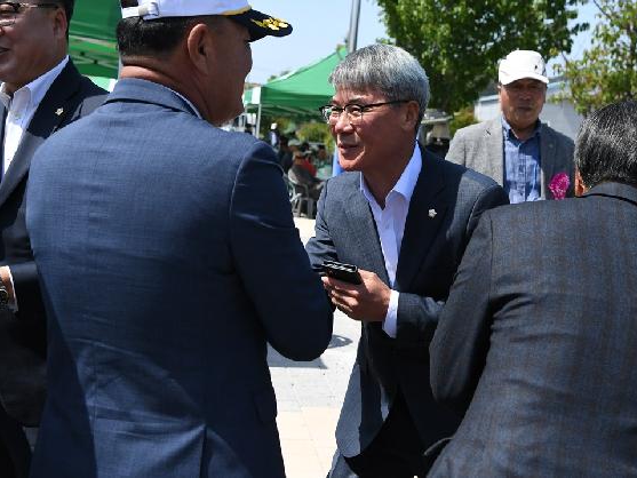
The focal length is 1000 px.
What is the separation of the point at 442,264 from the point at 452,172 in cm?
28

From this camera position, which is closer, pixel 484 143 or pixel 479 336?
pixel 479 336

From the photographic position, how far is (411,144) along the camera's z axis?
117 inches

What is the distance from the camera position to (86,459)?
2.00 meters

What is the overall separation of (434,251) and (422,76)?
546 millimetres

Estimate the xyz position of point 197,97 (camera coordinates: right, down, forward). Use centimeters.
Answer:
(-25, -30, 211)

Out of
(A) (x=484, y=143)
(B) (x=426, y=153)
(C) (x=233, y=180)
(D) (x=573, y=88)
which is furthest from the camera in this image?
(D) (x=573, y=88)

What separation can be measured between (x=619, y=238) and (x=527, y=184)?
3.32 metres

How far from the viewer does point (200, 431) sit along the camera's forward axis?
76.3 inches

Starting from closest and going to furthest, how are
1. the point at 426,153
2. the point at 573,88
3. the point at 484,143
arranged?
the point at 426,153, the point at 484,143, the point at 573,88

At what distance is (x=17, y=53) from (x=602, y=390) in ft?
6.28

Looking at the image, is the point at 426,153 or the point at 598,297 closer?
the point at 598,297

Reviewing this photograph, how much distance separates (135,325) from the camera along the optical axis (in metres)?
1.92

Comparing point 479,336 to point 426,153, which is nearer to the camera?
point 479,336

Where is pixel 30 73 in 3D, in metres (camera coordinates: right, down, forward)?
(-0.83, -0.48, 2.92)

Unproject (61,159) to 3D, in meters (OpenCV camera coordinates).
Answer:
(-0.52, -0.16, 2.03)

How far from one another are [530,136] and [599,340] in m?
3.46

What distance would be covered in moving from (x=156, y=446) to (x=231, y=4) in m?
0.90

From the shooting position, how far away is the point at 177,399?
1933 mm

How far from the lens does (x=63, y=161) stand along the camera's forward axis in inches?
79.5

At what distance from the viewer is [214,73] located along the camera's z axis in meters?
2.10

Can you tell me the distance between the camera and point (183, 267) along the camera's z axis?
189 cm

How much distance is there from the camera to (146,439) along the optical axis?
6.38 ft
